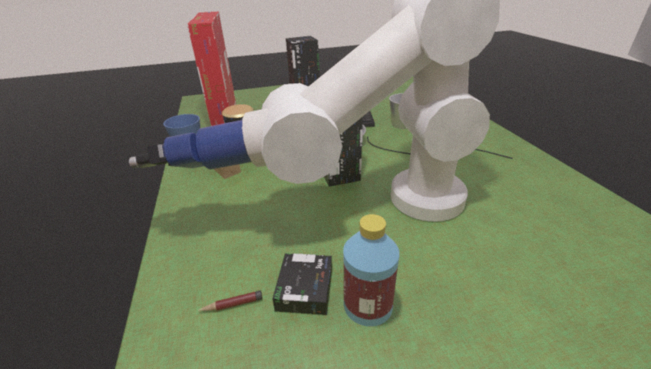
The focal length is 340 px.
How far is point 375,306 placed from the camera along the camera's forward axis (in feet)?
1.406

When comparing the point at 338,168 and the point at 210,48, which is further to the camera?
the point at 210,48

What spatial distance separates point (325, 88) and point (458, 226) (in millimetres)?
347

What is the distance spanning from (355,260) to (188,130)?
60.0 centimetres

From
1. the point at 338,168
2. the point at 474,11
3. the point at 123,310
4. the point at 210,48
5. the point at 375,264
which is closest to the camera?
the point at 375,264

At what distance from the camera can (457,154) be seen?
0.557 meters

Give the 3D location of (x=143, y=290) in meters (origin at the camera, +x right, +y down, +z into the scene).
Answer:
(-0.274, 0.160, 0.513)

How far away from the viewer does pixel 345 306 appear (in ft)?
1.518

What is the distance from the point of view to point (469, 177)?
73.9cm

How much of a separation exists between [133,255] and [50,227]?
0.595 m

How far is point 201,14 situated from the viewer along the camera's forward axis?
892 mm

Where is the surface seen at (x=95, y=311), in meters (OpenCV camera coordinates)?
(-0.924, 0.511, 1.368)

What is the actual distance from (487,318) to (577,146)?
97.47 inches

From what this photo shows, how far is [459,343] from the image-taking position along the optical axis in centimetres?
42.9

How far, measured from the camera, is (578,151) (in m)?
2.293

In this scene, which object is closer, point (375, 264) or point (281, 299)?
point (375, 264)

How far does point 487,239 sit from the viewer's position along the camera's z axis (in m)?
0.580
